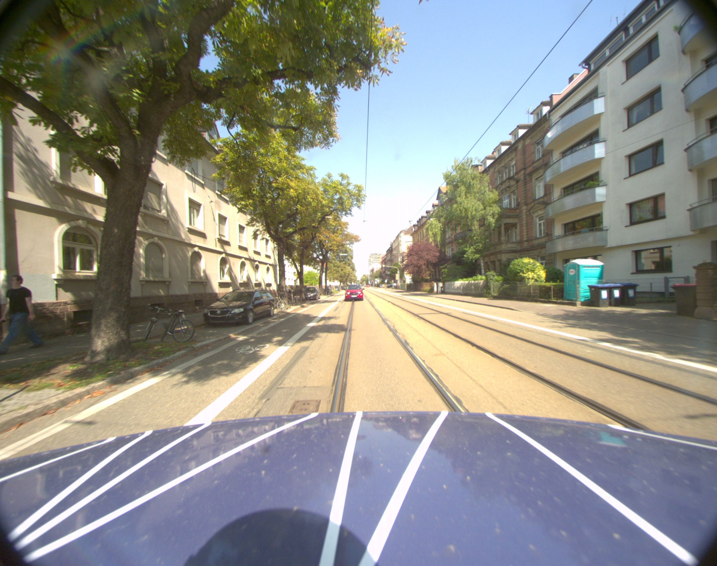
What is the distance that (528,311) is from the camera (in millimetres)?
12763

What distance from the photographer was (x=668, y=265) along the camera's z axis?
1618 centimetres

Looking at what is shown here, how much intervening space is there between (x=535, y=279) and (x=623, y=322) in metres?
8.01

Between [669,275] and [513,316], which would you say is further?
[669,275]

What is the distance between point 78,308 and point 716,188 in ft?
87.4

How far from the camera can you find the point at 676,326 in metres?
7.75

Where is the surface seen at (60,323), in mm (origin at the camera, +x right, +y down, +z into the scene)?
(-9365, 1171, 7868)

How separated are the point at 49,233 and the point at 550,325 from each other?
16.6 meters

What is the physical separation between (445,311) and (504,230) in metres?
19.4

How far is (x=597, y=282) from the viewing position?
12.8 metres

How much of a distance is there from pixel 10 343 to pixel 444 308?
1619 cm

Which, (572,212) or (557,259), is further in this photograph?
(557,259)

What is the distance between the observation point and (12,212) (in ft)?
22.6

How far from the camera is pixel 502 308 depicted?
14139 millimetres

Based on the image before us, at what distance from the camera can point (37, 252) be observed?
740 cm

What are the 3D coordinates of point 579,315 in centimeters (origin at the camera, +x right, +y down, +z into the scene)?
(925, 125, 1062)

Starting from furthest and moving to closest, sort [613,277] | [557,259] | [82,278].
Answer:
[557,259] → [613,277] → [82,278]

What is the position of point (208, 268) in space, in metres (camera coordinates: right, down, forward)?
(-9.56, -1.08, 15.90)

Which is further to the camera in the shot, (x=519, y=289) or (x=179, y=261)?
(x=519, y=289)

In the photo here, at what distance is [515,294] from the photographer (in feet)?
56.8

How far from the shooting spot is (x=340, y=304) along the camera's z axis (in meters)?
20.6

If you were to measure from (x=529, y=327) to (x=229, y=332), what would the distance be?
10787 millimetres

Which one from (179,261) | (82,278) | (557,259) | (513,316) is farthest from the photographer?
(557,259)
